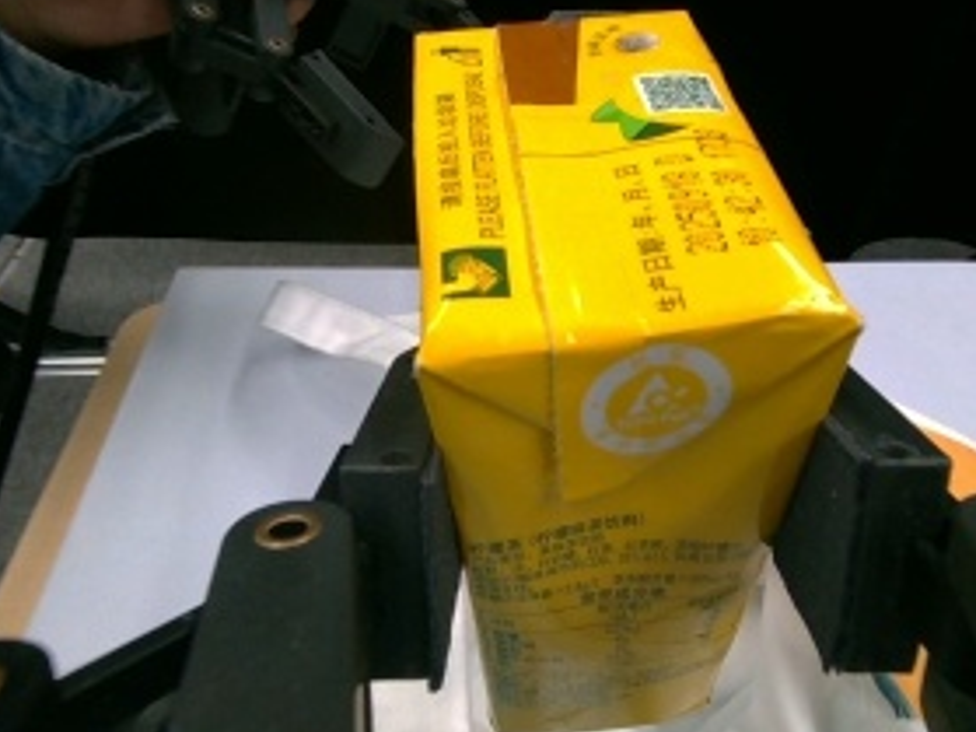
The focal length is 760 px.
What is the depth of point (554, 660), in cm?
10.2
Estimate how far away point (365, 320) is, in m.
0.312
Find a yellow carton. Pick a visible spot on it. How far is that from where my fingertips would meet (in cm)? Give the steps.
Where the fingertips would meet: at (608, 387), depth ~ 11.2 cm
Yellow carton: at (638, 320), depth ~ 6.6 cm
Ahead = object depth - fingertip depth = 6.6 - 11.2 = -4.6 cm
Right of the fingertips ~ -0.1 cm
Down from the fingertips ~ -0.8 cm
Distance = sqrt(ahead**2 + right**2 + down**2) = sqrt((-4.6)**2 + (-0.1)**2 + (-0.8)**2) = 4.7 cm
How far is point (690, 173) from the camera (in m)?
0.078
